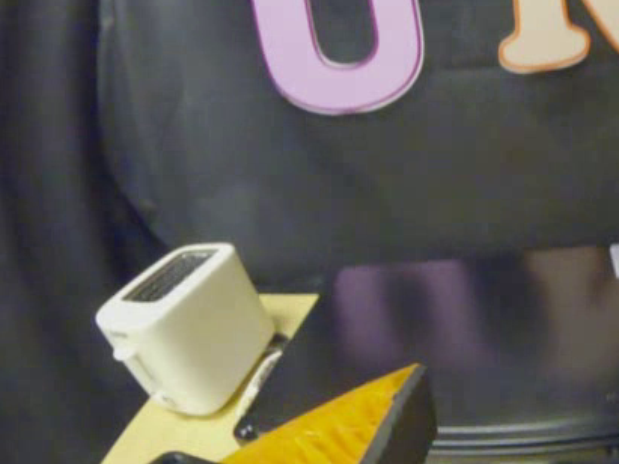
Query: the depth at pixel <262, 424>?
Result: approximately 264 mm
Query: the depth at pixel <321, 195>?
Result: approximately 760 mm
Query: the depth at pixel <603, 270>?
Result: approximately 302 mm
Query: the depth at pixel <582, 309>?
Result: approximately 269 mm
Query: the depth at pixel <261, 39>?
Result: approximately 694 mm
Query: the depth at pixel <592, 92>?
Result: approximately 507 mm
